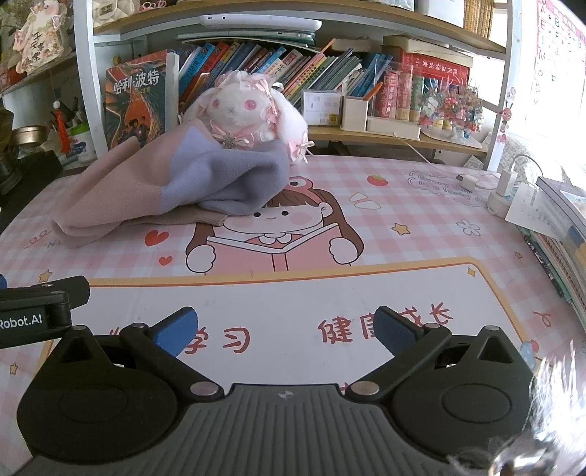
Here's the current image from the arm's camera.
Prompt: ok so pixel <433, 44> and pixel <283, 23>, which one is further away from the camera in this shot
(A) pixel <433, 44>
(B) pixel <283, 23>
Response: A

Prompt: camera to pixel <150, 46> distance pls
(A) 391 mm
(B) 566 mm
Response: B

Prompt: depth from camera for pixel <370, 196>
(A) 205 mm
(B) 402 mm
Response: B

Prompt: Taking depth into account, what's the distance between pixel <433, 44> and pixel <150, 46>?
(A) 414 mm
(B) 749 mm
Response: B

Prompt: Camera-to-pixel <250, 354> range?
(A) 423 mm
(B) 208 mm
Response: B

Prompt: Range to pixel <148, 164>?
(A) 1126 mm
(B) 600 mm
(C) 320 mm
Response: C

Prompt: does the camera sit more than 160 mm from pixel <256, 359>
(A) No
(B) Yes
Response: B

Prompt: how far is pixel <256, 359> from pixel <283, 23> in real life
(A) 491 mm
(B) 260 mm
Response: A

